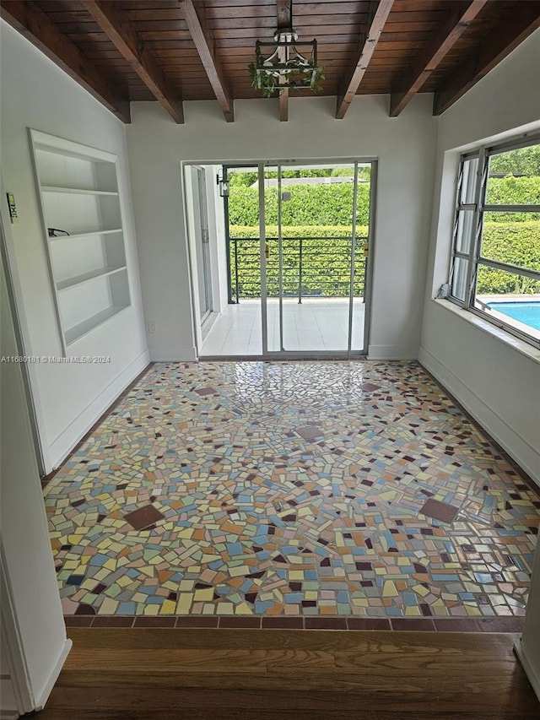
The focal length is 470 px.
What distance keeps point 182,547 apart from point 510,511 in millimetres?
1695

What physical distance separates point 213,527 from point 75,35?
3.16 m

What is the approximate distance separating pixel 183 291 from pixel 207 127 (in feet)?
5.17

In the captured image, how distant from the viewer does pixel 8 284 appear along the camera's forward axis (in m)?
2.56

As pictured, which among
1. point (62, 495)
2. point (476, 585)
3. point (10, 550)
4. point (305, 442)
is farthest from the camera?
point (305, 442)

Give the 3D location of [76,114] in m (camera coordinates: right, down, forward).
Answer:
(-1.39, -1.76, 3.36)

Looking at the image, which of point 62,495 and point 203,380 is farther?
point 203,380

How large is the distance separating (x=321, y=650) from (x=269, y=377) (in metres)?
2.99

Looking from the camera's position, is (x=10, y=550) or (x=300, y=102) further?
(x=300, y=102)

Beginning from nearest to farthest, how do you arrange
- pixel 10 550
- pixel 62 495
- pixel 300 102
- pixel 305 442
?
1. pixel 10 550
2. pixel 62 495
3. pixel 305 442
4. pixel 300 102

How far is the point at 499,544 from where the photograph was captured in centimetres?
221

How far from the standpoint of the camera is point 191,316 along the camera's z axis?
4938 millimetres

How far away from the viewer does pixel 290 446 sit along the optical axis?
124 inches

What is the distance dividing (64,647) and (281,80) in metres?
3.51

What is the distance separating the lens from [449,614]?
1.83 m

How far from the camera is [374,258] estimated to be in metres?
4.70

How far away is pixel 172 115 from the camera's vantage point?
13.6 ft

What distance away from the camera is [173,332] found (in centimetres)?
498

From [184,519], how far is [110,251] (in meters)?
2.88

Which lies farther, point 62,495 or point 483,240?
point 483,240

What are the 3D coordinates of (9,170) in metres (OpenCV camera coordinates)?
(-1.41, -1.03, 2.54)

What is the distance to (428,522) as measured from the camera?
7.79ft

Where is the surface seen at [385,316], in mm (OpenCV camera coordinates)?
(1200, -457, 4871)
